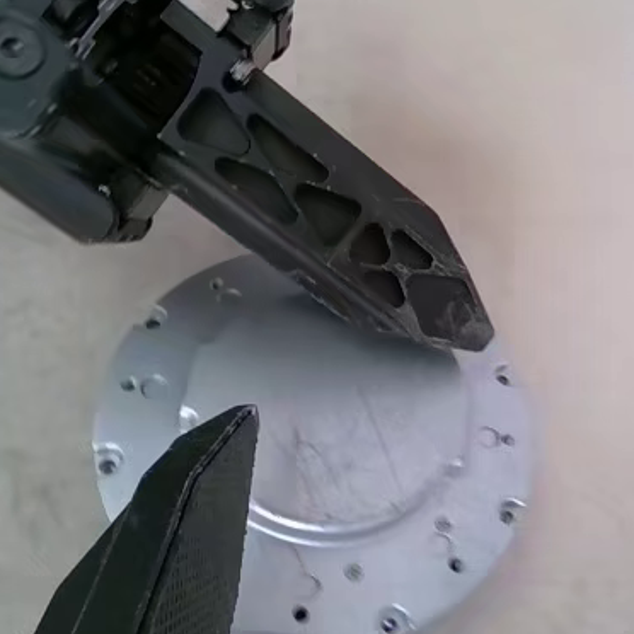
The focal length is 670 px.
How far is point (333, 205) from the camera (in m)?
0.133
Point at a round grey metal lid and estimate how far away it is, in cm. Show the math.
Location: (389, 496)
Opposite edges: (101, 397), (507, 543)
Span in the image = √((507 − 101)² + (543 − 397)²) = 431 px
Physical span ≈ 10.2 cm
Distance = focal length × physical span / span in the image = 670 × 10.2 / 431 = 15.9 cm
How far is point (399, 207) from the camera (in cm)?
13.9
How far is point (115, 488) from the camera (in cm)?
14.9
